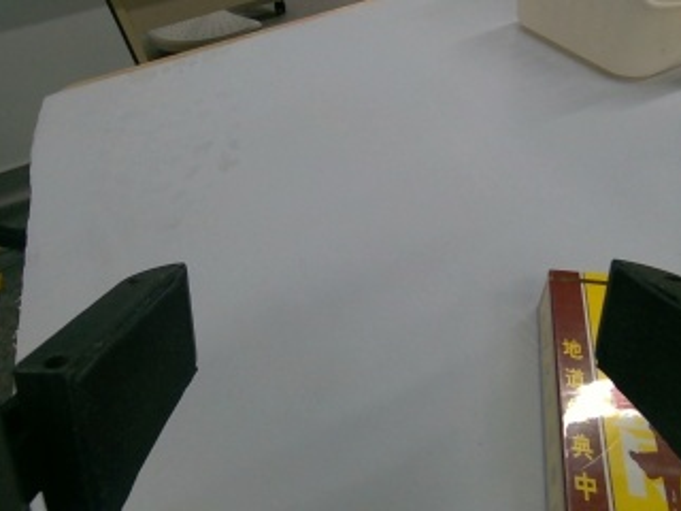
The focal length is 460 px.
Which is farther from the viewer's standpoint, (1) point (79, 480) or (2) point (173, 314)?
(2) point (173, 314)

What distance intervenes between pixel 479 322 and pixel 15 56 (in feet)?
4.562

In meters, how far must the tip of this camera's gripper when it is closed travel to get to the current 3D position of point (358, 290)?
0.097

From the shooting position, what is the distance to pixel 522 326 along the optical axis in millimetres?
187

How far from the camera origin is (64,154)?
12.51 inches

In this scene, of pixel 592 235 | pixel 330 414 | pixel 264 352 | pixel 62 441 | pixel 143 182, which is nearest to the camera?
pixel 62 441

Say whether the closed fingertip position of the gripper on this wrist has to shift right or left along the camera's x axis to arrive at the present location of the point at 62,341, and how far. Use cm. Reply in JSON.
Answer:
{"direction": "left", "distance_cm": 5.2}

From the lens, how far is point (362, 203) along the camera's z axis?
0.249 meters

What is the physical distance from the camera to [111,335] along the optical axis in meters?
0.069

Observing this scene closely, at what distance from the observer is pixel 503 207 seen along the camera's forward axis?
23.4 centimetres

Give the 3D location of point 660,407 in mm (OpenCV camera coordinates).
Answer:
(53, 25, 74)

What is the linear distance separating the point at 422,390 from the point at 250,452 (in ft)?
0.220

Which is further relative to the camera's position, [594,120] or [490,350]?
[594,120]

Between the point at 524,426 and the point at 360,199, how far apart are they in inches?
5.49

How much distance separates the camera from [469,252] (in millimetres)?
217

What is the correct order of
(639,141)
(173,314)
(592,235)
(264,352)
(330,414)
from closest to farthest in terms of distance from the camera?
1. (173,314)
2. (330,414)
3. (264,352)
4. (592,235)
5. (639,141)

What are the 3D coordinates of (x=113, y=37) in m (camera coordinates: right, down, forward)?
(-0.600, -0.578, 1.224)

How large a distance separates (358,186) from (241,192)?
68 millimetres

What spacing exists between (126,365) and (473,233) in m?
0.184

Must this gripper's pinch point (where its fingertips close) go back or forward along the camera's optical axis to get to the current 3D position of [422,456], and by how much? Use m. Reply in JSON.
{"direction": "forward", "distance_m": 0.044}

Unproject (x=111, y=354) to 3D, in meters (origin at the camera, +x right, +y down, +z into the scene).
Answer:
(-0.033, 0.014, 0.068)

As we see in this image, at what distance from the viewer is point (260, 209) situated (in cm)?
25.6

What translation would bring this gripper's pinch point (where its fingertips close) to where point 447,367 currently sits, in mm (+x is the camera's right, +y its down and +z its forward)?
(31, 36, 66)

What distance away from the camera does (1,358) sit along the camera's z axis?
3.185 feet

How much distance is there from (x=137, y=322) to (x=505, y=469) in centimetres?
13.1

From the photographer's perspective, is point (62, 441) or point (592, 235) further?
point (592, 235)

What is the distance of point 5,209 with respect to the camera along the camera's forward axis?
4.435ft
